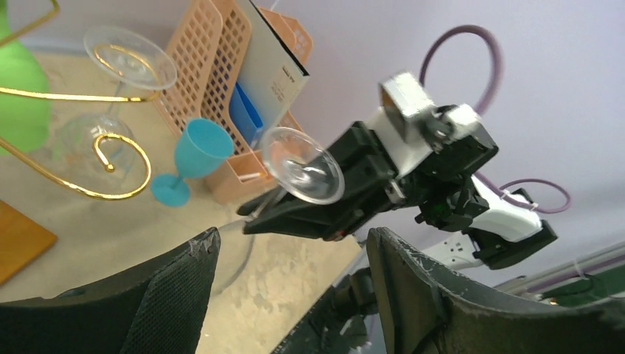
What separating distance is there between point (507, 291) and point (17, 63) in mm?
984

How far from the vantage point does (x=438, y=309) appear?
7.6cm

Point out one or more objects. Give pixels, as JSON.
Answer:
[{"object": "blue glass", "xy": [195, 151]}]

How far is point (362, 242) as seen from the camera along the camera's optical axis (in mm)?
978

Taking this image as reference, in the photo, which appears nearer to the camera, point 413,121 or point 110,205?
point 413,121

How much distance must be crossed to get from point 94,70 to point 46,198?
1.052 ft

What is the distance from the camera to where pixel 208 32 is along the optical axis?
0.580m

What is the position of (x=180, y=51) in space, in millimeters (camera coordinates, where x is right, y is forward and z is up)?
(-275, 631, 257)

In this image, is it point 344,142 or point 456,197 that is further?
point 456,197

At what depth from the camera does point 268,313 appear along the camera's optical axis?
0.610 m

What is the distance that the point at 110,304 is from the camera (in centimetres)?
6.8

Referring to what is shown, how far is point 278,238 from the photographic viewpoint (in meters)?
0.735

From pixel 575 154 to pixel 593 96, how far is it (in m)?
0.121

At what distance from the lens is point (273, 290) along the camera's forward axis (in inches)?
25.40

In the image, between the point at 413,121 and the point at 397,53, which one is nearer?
the point at 413,121

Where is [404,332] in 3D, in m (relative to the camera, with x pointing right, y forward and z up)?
(0.029, 0.104, -0.051)

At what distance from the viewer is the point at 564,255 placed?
28.70 inches

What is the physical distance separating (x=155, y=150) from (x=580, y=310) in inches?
27.79
